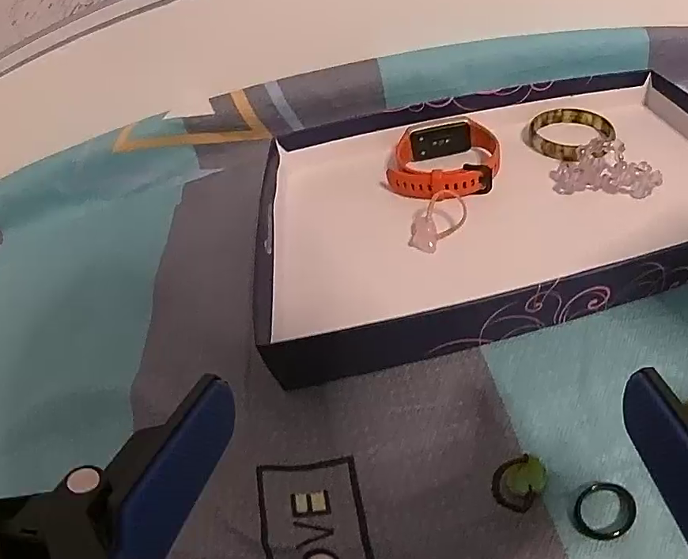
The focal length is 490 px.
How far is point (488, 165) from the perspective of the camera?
264 millimetres

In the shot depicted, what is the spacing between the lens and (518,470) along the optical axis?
6.05 inches

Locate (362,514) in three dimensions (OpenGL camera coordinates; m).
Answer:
(0.004, -0.086, -0.163)

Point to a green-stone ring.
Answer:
[519, 484]

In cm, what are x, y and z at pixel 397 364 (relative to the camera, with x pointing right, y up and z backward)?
(2.2, -3.6, -20.5)

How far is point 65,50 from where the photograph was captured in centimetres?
34.5

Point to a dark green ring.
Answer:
[604,511]

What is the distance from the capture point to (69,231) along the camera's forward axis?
0.374 metres

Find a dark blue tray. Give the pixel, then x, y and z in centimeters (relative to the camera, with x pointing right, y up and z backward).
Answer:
[504,314], at (6.4, -1.5, -18.9)

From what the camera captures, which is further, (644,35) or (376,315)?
(644,35)

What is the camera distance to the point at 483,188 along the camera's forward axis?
0.899 feet

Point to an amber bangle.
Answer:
[571, 132]

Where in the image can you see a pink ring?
(436,227)

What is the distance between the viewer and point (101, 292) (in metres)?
0.295

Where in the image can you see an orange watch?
(444,164)

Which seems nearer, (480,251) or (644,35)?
(480,251)

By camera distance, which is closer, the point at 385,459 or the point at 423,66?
the point at 385,459

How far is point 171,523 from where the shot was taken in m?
0.080

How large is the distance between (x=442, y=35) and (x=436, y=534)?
1.192 ft

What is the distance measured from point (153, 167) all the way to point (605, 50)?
414 millimetres

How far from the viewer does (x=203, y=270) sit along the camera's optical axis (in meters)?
0.284

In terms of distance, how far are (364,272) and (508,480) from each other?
13.1 cm

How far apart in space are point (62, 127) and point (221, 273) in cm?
26.6
